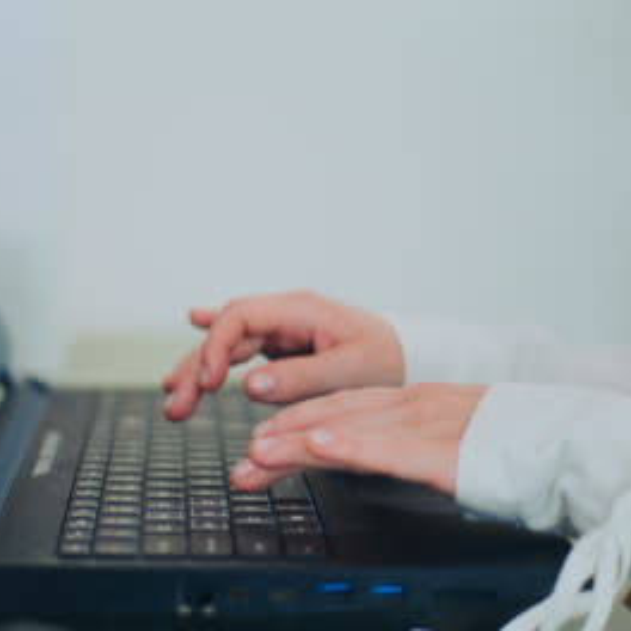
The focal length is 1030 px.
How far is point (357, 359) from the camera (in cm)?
60.6
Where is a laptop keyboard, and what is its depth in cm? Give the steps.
Pixel: (182, 488)
Edge pixels: (80, 467), (319, 517)
Size in the image = sqrt((319 - 80)^2 + (517 - 467)^2) = 244 px
Actual size ≈ 11.5 cm
Depth = focal length * actual size / size in the image = 1030 * 11.5 / 244 = 48.5 cm
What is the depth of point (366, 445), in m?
0.45
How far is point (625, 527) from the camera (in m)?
0.42
